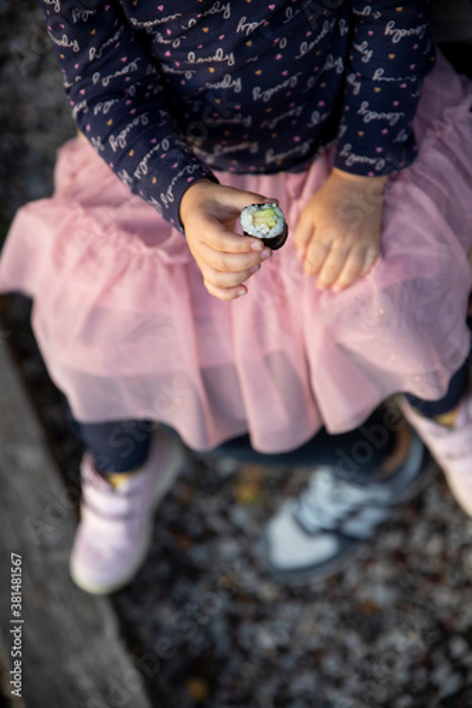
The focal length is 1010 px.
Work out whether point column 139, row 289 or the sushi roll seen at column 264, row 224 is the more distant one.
point column 139, row 289
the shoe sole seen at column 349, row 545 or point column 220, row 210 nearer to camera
point column 220, row 210
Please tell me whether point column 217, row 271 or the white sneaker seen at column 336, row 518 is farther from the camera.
the white sneaker seen at column 336, row 518
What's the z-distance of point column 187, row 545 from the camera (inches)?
45 in
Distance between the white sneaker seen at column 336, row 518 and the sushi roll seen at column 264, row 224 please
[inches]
19 in
